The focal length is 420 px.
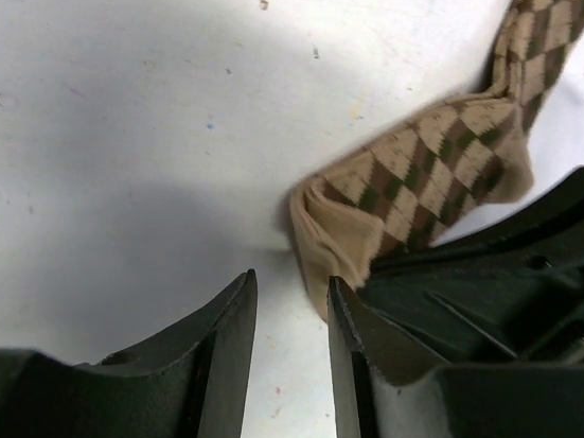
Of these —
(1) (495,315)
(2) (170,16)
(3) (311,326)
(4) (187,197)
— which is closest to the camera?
(2) (170,16)

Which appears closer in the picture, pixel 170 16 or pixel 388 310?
pixel 170 16

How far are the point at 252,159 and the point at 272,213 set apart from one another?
24 millimetres

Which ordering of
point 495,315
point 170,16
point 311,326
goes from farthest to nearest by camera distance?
point 311,326 > point 495,315 > point 170,16

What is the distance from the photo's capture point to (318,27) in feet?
0.471

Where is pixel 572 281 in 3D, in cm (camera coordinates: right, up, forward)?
(11.2, -2.5, 15.9)

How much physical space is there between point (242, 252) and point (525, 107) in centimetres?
18.7

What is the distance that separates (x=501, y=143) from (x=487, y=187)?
1.01 inches

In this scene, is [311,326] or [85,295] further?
[311,326]

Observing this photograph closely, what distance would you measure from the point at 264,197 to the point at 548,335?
0.128 metres

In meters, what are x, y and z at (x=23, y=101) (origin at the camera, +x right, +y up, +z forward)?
(-0.062, 0.027, 0.099)

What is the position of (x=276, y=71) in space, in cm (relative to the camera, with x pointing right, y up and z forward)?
(-0.5, 4.9, 13.9)

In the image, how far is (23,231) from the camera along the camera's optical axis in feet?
0.355

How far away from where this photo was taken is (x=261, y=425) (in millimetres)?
202

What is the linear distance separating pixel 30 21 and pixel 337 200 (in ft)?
0.374

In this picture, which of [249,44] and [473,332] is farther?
[473,332]

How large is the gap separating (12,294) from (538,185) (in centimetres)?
35.4

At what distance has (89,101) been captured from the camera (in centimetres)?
10.8

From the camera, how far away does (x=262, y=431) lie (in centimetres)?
20.4

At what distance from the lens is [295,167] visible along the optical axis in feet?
0.521

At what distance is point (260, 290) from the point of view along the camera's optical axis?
0.556ft

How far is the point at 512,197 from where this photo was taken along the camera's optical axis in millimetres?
242

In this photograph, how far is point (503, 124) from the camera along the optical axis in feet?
0.713
